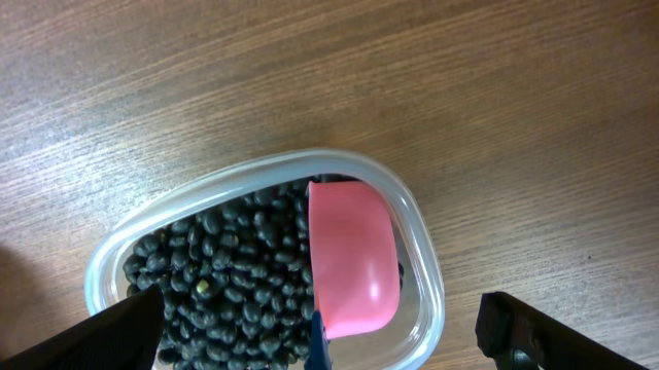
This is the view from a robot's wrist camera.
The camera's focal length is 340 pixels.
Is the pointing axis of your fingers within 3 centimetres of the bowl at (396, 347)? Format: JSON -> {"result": false}
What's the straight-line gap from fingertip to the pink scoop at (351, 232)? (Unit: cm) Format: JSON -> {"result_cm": 5.4}
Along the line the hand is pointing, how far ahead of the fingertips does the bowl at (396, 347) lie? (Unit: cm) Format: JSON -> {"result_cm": 4.2}
